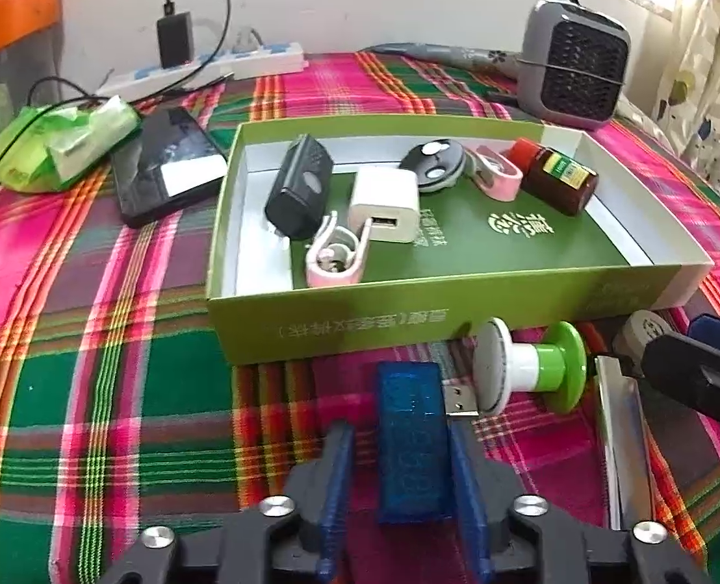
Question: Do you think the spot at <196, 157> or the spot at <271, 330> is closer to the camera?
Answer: The spot at <271, 330>

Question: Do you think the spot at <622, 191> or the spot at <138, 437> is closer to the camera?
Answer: The spot at <138, 437>

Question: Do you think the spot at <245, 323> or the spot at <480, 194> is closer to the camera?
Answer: The spot at <245, 323>

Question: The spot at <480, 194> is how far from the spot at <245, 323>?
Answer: 0.163 m

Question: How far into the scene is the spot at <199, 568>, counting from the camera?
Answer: 0.059 m

